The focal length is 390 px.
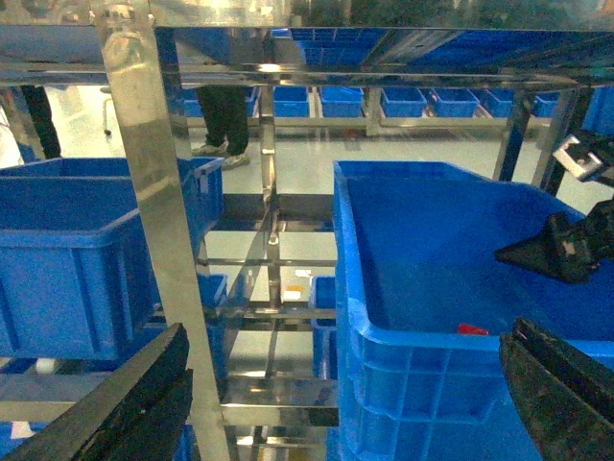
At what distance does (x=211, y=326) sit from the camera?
1.259 feet

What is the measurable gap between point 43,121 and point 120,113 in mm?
1021

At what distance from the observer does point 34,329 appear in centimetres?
46.7

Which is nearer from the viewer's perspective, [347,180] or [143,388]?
[143,388]

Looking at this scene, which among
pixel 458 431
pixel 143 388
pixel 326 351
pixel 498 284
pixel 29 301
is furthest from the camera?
pixel 326 351

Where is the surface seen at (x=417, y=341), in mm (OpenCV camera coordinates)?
(68, 68, 257)

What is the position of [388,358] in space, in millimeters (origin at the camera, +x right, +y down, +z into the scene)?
(51, 83, 269)

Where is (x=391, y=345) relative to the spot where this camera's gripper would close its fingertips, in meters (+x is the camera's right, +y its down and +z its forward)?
(0.042, 0.047, 0.156)

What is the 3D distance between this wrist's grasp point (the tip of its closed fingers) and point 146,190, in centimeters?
24.5

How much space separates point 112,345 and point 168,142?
1.037 ft

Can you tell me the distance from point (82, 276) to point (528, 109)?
1015 millimetres

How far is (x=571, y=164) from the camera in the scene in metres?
0.34

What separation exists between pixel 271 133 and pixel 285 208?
225mm

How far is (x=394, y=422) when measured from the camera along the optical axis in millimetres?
295

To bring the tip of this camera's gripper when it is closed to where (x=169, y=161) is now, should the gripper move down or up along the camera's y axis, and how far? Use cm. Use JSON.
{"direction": "up", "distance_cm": 8.0}

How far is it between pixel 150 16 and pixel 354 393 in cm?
30.2

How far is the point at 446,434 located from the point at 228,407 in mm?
245

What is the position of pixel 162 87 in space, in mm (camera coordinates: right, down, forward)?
(-101, -101, 259)

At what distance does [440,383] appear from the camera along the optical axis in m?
0.27

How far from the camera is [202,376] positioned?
40.7 cm

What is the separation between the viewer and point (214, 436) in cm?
46.2

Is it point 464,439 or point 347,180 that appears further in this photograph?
point 347,180

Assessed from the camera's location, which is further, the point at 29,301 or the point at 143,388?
the point at 29,301

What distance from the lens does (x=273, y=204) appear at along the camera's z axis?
43.75 inches

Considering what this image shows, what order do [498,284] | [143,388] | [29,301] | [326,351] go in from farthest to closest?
[326,351], [498,284], [29,301], [143,388]

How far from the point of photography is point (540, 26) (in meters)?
0.25

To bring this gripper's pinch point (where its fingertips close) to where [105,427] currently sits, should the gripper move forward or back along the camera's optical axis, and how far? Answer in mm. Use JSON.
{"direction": "back", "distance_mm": 34}
